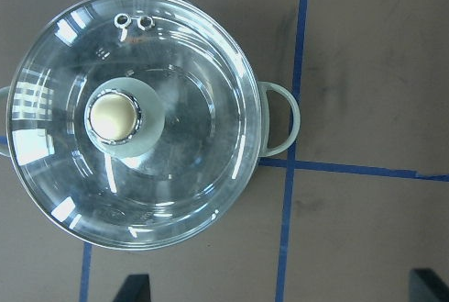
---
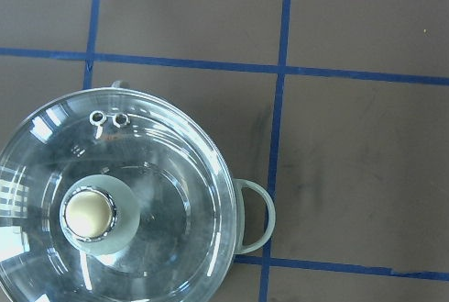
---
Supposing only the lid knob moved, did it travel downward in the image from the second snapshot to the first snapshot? no
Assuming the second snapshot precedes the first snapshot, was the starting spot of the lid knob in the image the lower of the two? yes
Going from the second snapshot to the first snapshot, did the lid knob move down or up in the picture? up
